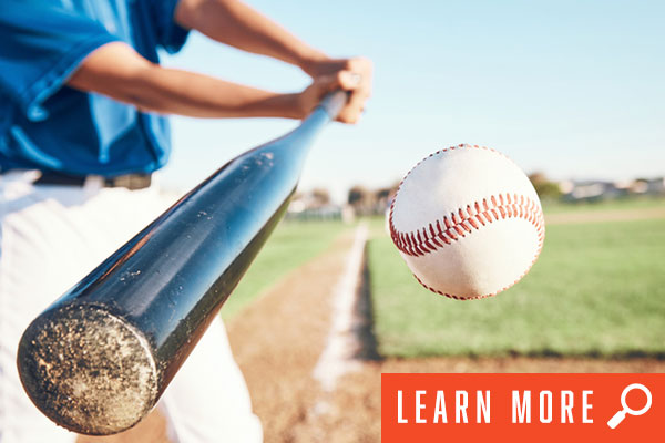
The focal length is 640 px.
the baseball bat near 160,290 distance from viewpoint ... 48.1 cm
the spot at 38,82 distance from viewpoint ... 69.3 cm
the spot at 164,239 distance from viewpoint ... 51.0 cm
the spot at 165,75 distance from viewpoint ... 68.4 cm
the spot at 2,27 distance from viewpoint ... 69.4 cm
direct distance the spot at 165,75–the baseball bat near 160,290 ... 29.5 cm
